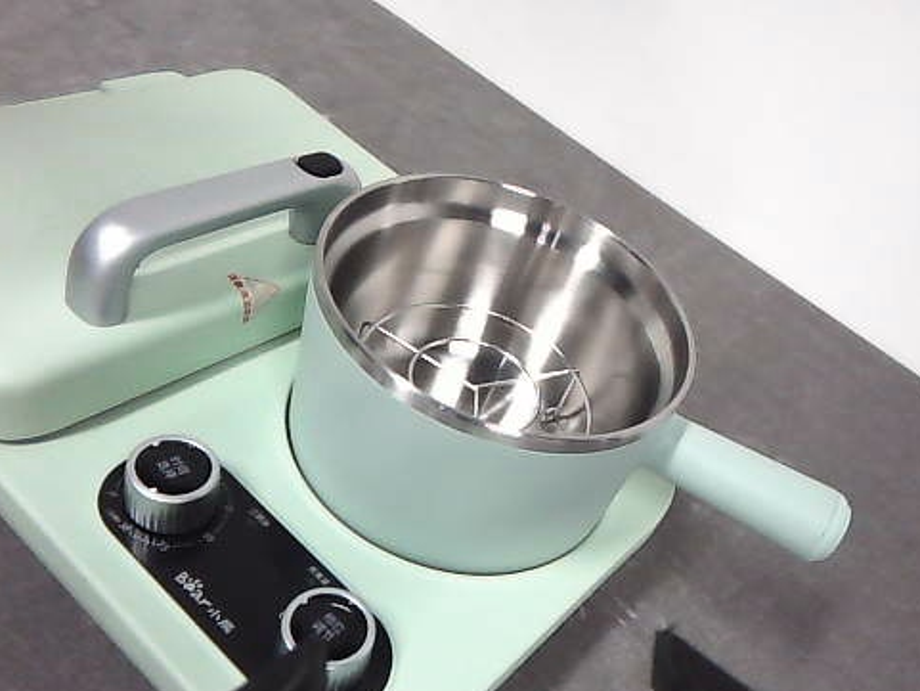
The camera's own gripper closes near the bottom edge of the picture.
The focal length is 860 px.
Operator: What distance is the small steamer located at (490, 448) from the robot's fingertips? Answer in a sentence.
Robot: Measured from the fingertips, the small steamer located at (490, 448) is 17.5 centimetres away.
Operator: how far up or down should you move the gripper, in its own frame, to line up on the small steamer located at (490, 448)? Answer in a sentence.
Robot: The up/down move of the end effector in its own frame that lines it up with the small steamer located at (490, 448) is 3.2 centimetres down.
